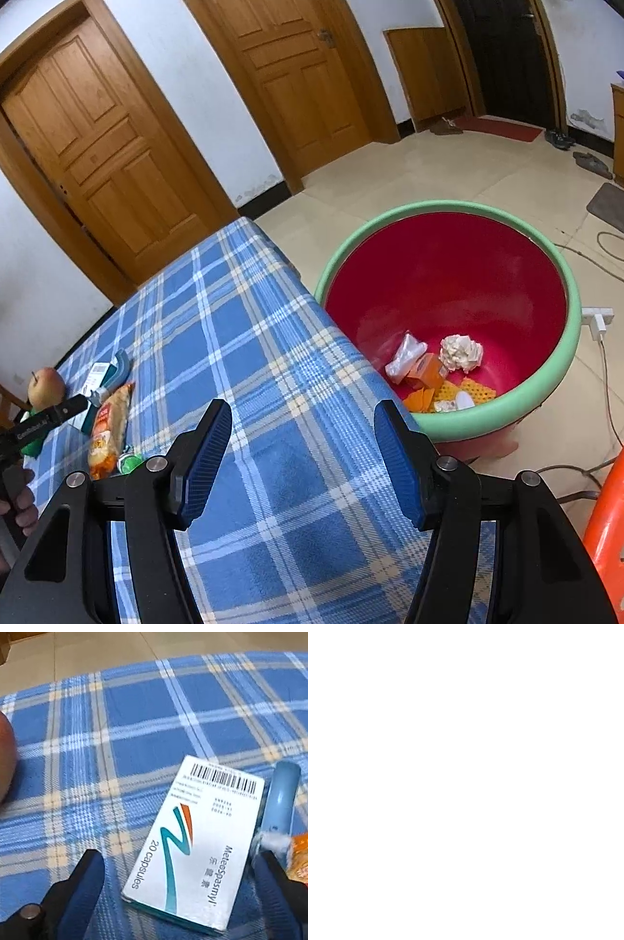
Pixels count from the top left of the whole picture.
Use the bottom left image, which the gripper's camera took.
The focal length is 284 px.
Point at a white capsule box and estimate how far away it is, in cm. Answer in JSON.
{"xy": [197, 845], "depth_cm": 13.2}
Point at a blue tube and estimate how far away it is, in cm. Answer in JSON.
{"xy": [280, 797], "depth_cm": 15.0}
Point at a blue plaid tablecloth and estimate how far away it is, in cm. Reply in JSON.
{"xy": [232, 707], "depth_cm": 22.6}
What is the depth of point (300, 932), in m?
0.067
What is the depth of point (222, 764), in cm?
18.8
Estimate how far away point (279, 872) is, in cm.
9.6
